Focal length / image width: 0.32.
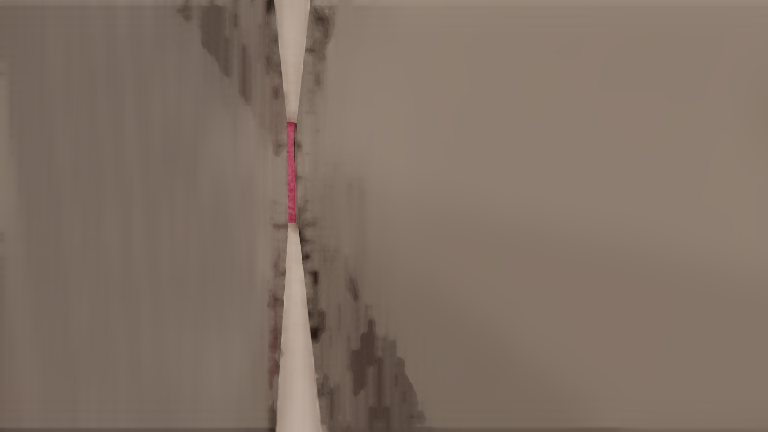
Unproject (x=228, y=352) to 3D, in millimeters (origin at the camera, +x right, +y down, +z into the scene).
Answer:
(-85, 74, 147)

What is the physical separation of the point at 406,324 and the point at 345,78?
212 millimetres

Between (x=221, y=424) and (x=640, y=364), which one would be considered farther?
(x=221, y=424)

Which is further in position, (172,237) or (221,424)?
(221,424)

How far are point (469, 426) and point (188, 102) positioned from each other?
0.14 m

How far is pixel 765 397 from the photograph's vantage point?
28mm

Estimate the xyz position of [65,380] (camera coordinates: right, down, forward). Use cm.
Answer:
(-5.0, 2.6, 4.2)

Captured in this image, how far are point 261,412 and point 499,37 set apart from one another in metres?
0.37

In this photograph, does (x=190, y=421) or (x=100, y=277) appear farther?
(x=190, y=421)

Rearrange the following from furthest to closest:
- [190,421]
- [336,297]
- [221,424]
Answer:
[336,297] → [221,424] → [190,421]

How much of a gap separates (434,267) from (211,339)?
4.02 inches

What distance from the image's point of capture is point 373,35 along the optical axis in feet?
0.51

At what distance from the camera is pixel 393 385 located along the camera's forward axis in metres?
0.13

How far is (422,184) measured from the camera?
0.10m

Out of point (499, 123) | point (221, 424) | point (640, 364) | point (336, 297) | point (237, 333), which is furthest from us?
point (336, 297)

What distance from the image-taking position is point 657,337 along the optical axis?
36mm

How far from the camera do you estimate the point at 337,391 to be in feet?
1.01

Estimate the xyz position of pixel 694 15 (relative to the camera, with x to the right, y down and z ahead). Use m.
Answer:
(0.037, -0.024, 0.032)

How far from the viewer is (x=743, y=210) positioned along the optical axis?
29 mm

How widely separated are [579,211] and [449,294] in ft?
0.16

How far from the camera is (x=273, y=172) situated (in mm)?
529

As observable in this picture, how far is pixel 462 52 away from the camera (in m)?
0.08

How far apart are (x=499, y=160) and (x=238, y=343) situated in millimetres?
190
